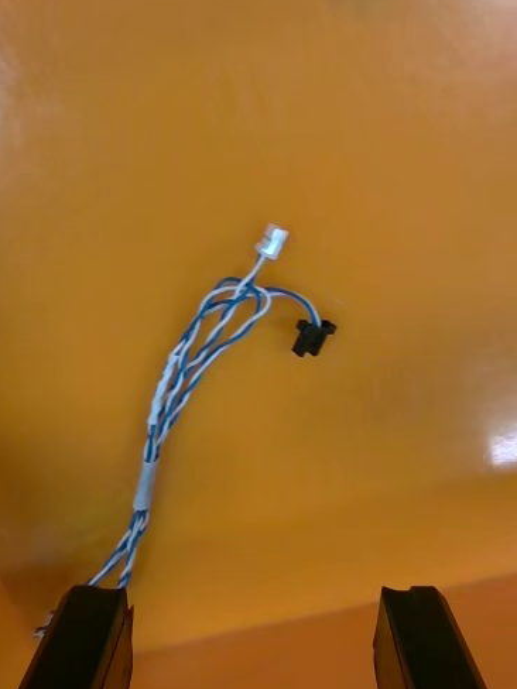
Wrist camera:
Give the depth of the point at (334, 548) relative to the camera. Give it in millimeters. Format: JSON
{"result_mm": 198}

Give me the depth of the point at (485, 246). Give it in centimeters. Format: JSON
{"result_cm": 15.4}

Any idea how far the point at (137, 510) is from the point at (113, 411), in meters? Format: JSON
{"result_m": 0.034}

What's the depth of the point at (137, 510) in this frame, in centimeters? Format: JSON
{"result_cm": 18.1}

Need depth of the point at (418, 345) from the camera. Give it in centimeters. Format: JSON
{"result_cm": 16.6}

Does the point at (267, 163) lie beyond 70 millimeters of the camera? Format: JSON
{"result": true}

